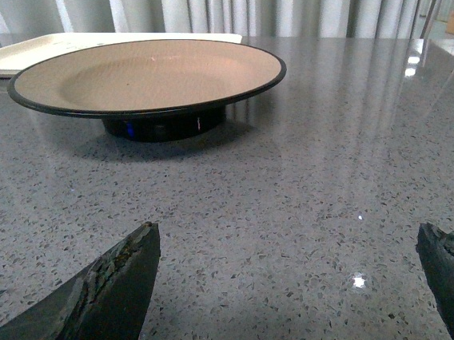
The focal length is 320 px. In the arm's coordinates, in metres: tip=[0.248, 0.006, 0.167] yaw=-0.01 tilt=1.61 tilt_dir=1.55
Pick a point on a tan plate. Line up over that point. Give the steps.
Tan plate: at (148, 77)
Where the gripper would land: (280, 324)
Offset right in the picture ~ -0.120 m
Offset up in the picture ~ 0.252 m
Picture right, in the arm's axes = (cos(yaw), sin(yaw)) = (cos(-0.01), sin(-0.01)) = (1.000, -0.010)
Picture up, in the arm's axes = (-sin(yaw), cos(yaw)) = (0.010, 1.000)
Move = offset right * picture right + offset up * picture up = -0.120 * (1.000, -0.010) + 0.252 * (0.010, 1.000) = (-0.117, 0.253) m
New position = tip + move = (0.248, 0.006) + (-0.117, 0.253) = (0.131, 0.259) m
Length of the move = sqrt((-0.117)**2 + 0.253**2) = 0.279 m
Lined up already (within 0.02 m)? 0.279 >= 0.02, so no
